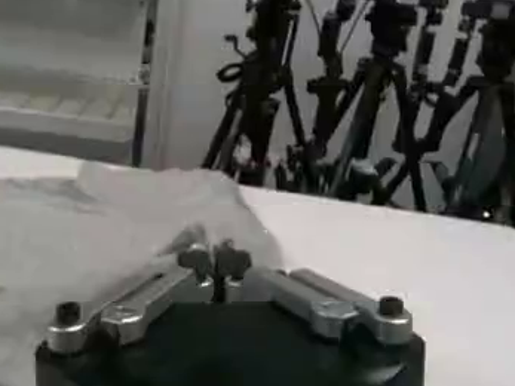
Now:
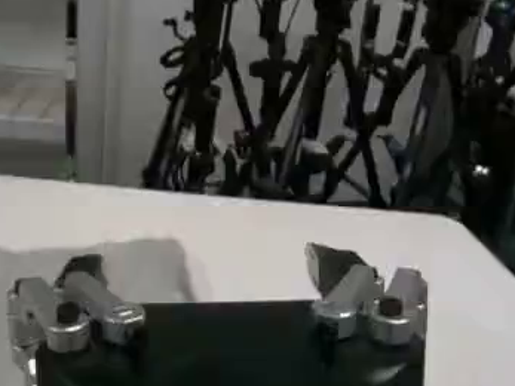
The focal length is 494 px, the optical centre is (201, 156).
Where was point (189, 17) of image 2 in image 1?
[250, 33]
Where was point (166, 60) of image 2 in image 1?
[223, 75]
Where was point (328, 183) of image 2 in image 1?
[376, 202]
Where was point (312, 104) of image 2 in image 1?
[363, 125]
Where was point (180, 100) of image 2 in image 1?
[238, 111]
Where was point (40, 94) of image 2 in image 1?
[108, 98]
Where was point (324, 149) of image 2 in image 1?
[373, 170]
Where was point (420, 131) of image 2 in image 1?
[471, 157]
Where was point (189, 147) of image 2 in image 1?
[242, 159]
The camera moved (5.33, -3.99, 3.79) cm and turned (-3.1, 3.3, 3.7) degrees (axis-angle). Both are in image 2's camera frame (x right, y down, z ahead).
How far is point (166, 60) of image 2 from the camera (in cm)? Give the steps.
Match in image 1: (223, 75)
Lens distortion: small
With the camera's turn undone = (223, 75) rotated by (3.1, -3.3, -3.7) degrees = (188, 47)
Parallax in x = 188 - 166 = 22 px
Pixels from centre = 188 - 201 = -13 px
Depth = (focal length · move right - pixels from centre · move ahead) / parallax = (494 · 5.33 - (-13) · 3.79) / 22 = (2633.02 - (-49.27)) / 22 = 2682.29 / 22 = 121.9 cm
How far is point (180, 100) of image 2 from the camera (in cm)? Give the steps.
Match in image 1: (238, 111)
Lens distortion: small
With the camera's turn undone = (238, 111) rotated by (3.1, -3.3, -3.7) degrees = (206, 83)
Parallax in x = 206 - 180 = 26 px
Pixels from centre = 206 - 201 = 5 px
Depth = (focal length · move right - pixels from centre · move ahead) / parallax = (494 · 5.33 - 5 · 3.79) / 26 = (2633.02 - 18.95) / 26 = 2614.07 / 26 = 100.5 cm
